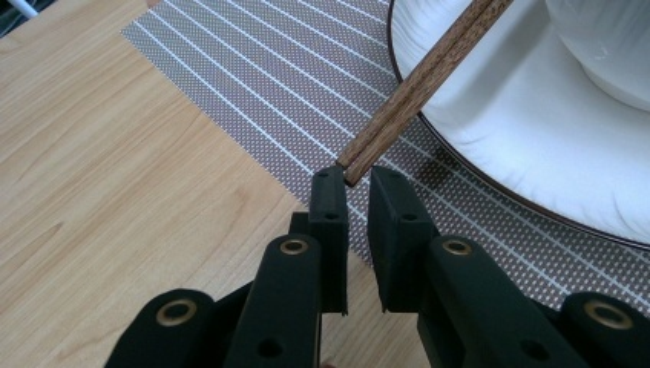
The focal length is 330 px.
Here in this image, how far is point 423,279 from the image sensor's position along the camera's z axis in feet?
0.253

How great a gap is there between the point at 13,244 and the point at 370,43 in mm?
204

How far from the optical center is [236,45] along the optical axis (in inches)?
7.59

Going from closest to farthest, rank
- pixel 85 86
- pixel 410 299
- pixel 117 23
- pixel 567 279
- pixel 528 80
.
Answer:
pixel 410 299
pixel 567 279
pixel 528 80
pixel 85 86
pixel 117 23

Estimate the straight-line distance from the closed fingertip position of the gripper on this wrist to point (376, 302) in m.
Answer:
0.037

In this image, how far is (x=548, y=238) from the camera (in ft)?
0.385

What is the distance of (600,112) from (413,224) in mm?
105

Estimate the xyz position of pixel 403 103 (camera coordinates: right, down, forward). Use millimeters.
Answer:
(24, -24, 100)

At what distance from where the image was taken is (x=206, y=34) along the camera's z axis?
0.665ft

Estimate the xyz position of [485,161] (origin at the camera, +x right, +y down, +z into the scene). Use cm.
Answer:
(5.7, -0.8, 11.9)

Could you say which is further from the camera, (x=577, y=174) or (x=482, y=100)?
(x=482, y=100)

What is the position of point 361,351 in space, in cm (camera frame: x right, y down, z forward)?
(1.2, 5.7, 11.3)

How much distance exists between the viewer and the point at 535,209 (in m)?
0.091

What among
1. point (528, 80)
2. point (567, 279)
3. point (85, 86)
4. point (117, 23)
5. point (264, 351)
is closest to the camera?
point (264, 351)

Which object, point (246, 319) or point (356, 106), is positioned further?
point (356, 106)

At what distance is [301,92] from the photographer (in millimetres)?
168

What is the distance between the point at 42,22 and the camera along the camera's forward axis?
24.7cm

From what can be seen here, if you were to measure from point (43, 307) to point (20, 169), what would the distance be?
0.087 m

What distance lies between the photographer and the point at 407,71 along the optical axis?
0.128m

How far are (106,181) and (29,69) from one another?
5.12 inches

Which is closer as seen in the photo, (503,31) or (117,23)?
(503,31)

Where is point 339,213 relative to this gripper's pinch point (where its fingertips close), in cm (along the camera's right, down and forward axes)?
(-0.6, 0.0, -3.4)

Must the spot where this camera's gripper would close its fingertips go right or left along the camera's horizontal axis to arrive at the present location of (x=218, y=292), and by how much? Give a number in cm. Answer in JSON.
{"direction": "left", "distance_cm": 5.2}

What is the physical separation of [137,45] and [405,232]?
0.719 feet

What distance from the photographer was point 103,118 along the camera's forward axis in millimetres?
188

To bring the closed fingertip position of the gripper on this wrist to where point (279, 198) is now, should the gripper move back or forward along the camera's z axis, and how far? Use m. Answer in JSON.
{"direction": "forward", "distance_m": 0.031}

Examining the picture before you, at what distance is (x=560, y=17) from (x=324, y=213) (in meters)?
0.099
